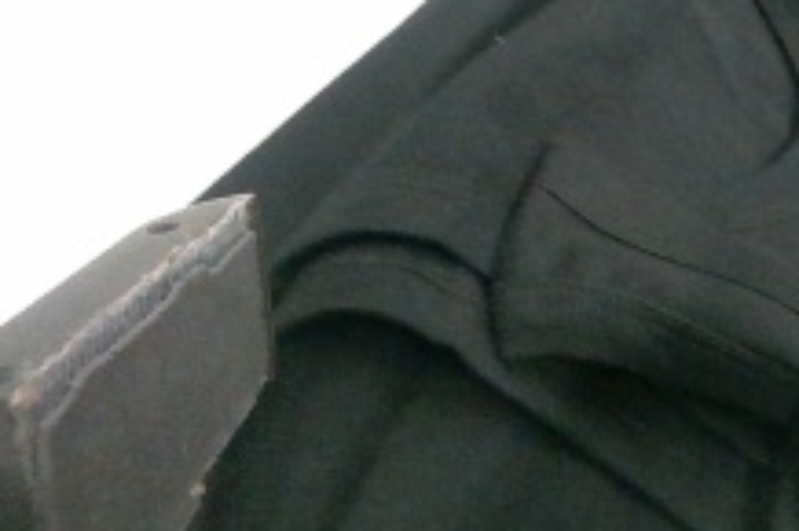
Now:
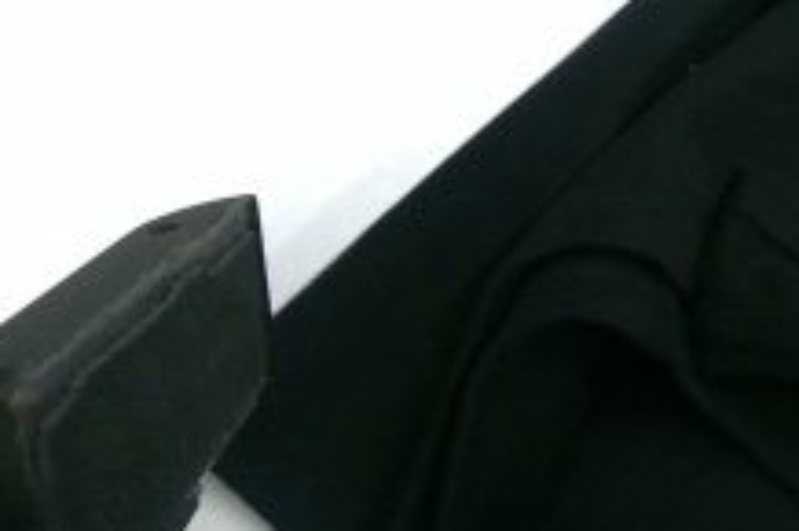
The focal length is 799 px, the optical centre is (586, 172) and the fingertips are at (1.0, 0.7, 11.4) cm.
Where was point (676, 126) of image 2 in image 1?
[474, 101]
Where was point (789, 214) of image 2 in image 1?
[599, 185]
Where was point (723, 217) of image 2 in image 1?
[528, 193]
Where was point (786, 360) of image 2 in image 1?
[585, 338]
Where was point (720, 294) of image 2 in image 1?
[518, 275]
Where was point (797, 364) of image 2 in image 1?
[597, 341]
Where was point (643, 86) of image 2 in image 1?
[459, 60]
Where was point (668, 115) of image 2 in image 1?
[467, 89]
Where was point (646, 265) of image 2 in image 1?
[432, 249]
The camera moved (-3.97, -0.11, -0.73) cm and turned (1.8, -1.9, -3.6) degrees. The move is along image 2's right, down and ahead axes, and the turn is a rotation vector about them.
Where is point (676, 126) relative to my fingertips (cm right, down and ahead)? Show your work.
In image 1: (474, 101)
Lens distortion: small
Corrected for the turn = (474, 101) rotated by (-1.8, 1.9, 3.6) degrees = (505, 120)
Parallax in x = 505 - 676 = -171 px
Pixels from centre = 505 - 586 = -81 px
Depth = (focal length * move right - pixels from centre * move ahead) / parallax = (799 * (-3.97) - (-81) * (-0.73)) / (-171) = (-3172.03 - 59.13) / (-171) = -3231.16 / (-171) = 18.9 cm
Right of the camera = (x - centre x) * depth / focal length = (676 - 586) * 18.9 / 799 = 2.1 cm
Down from the camera = (y - centre y) * depth / focal length = (126 - 172) * 18.9 / 799 = -1.1 cm
From the fingertips = (right, down, depth) - fingertips = (2.1, -1.1, 18.9) - (1.0, 0.7, 11.4) = (1.1, -1.8, 7.5) cm
If I closed now, would that point be between the fingertips? no
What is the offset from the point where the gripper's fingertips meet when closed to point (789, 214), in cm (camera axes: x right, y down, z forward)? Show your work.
In image 1: (599, 185)
Lens distortion: small
Corrected for the turn = (599, 185) rotated by (-1.8, 1.9, 3.6) degrees = (624, 212)
Parallax in x = 624 - 789 = -165 px
Pixels from centre = 624 - 586 = 38 px
Depth = (focal length * move right - pixels from centre * move ahead) / parallax = (799 * (-3.97) - 38 * (-0.73)) / (-165) = (-3172.03 - (-27.74)) / (-165) = -3144.29 / (-165) = 19.1 cm
Right of the camera = (x - centre x) * depth / focal length = (789 - 586) * 19.1 / 799 = 4.9 cm
Down from the camera = (y - centre y) * depth / focal length = (214 - 172) * 19.1 / 799 = 1.0 cm
From the fingertips = (right, down, depth) - fingertips = (4.9, 1.0, 19.1) - (1.0, 0.7, 11.4) = (3.9, 0.3, 7.7) cm
If I closed now, would that point be between the fingertips? no
